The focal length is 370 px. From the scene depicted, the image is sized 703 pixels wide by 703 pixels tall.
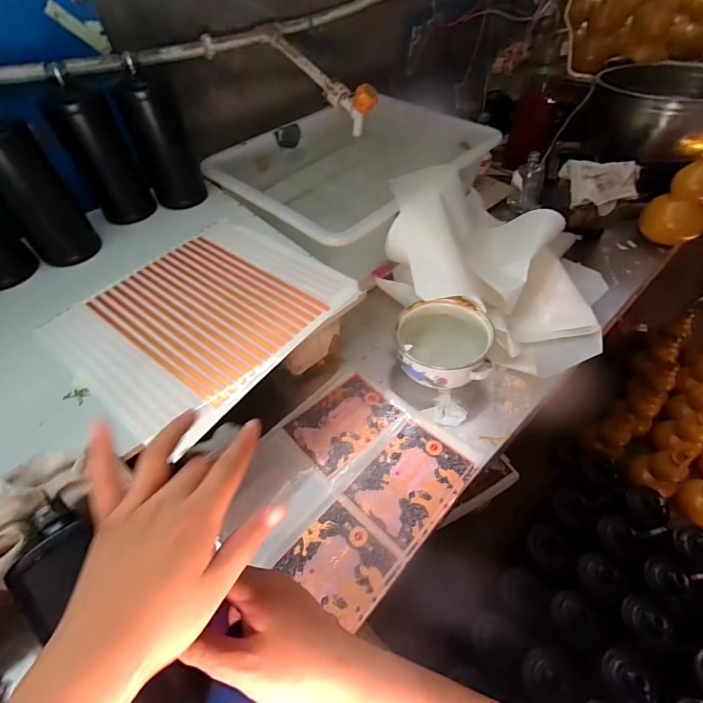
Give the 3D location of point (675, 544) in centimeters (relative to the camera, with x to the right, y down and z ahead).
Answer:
(59.7, 35.6, 68.2)

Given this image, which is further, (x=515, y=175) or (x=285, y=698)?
(x=515, y=175)

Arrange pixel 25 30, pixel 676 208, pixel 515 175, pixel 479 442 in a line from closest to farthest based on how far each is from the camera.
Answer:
pixel 479 442, pixel 25 30, pixel 676 208, pixel 515 175

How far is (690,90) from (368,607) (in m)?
1.166

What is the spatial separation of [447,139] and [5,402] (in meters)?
0.901

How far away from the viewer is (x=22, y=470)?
31.0 centimetres

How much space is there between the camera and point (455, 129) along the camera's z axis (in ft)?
2.501

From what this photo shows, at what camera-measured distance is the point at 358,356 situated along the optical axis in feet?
1.921

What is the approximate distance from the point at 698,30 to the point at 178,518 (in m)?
1.568

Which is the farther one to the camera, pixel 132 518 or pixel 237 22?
pixel 237 22

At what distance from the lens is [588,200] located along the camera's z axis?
0.639m

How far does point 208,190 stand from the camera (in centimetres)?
63.2

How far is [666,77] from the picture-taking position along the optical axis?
81.8 cm

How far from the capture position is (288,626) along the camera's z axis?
10.61 inches

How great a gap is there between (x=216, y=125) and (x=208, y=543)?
2.635ft

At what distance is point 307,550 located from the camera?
403 millimetres

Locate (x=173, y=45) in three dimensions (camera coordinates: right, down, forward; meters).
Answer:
(-0.316, -0.544, 0.657)

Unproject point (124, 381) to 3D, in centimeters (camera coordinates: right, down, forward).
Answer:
(-24.4, 3.2, 39.8)

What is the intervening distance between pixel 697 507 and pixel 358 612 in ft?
2.994

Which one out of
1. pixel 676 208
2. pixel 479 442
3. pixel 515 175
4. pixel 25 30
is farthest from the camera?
pixel 515 175

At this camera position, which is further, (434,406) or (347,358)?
(347,358)

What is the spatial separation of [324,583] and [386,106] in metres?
0.903

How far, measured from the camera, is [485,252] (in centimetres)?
59.8
